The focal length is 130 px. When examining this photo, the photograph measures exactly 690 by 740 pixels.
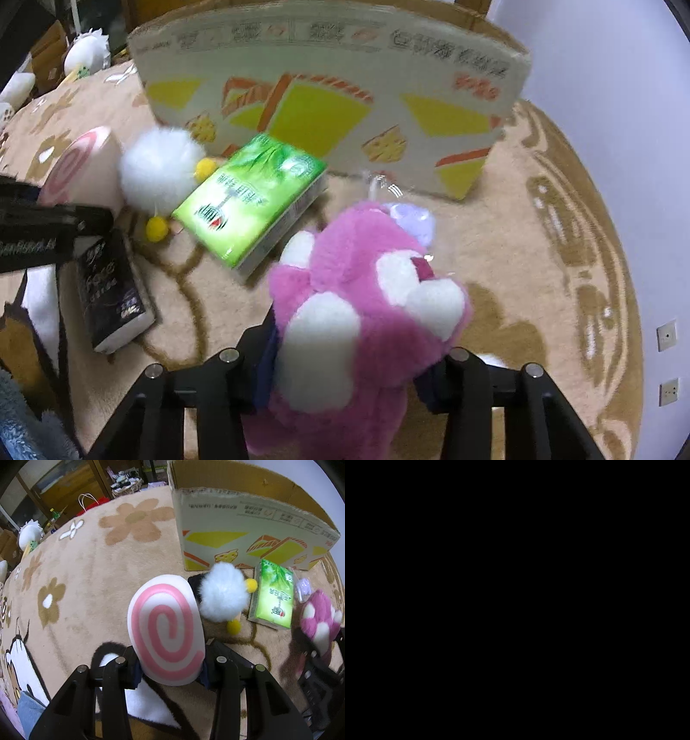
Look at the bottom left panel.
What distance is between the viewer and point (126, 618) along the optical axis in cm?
15.4

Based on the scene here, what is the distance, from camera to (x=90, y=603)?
0.549 feet

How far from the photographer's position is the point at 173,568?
0.169 m

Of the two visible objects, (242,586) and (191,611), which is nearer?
(191,611)

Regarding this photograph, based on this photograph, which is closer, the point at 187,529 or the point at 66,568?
the point at 187,529

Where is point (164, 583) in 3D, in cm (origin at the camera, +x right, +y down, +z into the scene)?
(-0.4, -1.1, 8.8)

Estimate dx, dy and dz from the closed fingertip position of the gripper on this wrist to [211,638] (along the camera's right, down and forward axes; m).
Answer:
(0.043, 0.005, 0.001)

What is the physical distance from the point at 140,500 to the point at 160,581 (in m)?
0.273

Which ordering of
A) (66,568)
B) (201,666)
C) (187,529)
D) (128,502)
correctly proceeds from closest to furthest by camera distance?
(201,666)
(187,529)
(66,568)
(128,502)

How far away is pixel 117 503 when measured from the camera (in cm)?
24.8

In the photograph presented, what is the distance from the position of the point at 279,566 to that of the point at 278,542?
34mm

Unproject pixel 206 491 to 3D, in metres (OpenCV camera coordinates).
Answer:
(0.023, -0.069, 0.060)

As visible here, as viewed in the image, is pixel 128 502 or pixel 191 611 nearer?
pixel 191 611

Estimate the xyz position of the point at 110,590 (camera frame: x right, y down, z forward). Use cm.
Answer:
(-8.2, -1.4, 16.9)

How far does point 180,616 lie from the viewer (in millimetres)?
81

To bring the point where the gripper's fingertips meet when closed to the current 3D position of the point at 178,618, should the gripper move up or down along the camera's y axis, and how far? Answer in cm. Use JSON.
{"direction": "up", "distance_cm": 2.4}

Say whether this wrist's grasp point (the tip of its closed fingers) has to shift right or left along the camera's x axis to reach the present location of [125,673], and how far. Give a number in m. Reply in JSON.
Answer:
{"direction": "left", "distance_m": 0.027}

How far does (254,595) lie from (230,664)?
3.80 inches

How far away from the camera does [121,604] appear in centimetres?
16.1

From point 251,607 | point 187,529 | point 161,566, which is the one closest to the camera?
point 187,529

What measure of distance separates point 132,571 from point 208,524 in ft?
0.394

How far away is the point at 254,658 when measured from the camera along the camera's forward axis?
0.406ft

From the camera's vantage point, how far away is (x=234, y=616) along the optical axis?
0.116 m

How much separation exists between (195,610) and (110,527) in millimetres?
242

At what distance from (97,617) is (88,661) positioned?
6.4cm

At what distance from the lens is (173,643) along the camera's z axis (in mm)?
77

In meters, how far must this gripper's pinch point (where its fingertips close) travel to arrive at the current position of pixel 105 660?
0.090
